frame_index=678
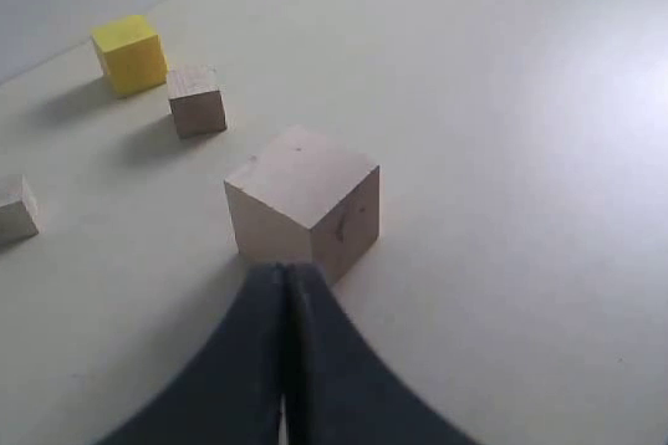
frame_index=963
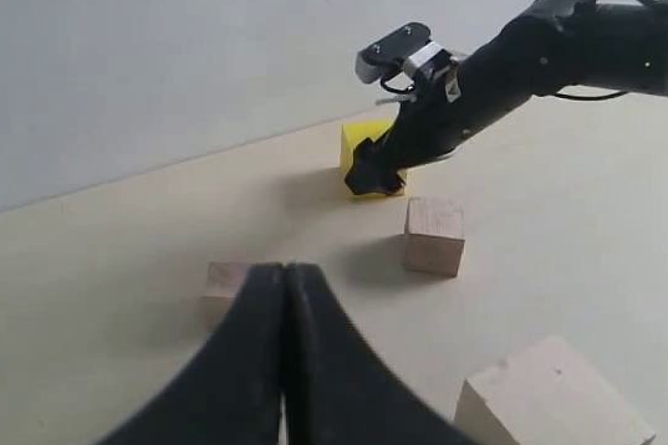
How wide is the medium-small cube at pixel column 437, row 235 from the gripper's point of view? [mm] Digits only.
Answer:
51
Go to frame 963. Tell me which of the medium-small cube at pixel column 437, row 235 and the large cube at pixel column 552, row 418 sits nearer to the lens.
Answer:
large cube
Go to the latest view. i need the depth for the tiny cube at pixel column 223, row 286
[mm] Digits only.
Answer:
511
